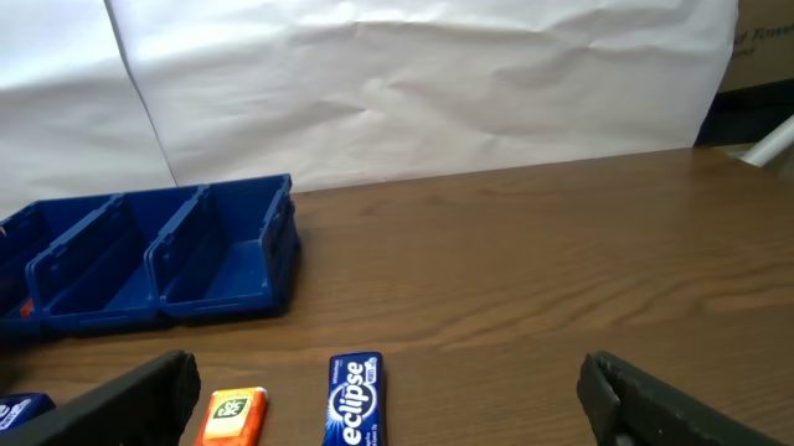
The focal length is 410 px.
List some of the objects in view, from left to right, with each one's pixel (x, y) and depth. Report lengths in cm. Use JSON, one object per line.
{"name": "blue plastic bin", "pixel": [94, 274], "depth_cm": 39.9}
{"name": "blue plastic bin", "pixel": [231, 248], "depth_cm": 48.7}
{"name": "orange tic tac box", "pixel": [233, 416], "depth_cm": 26.6}
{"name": "blue eclipse gum pack", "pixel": [356, 409], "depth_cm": 25.9}

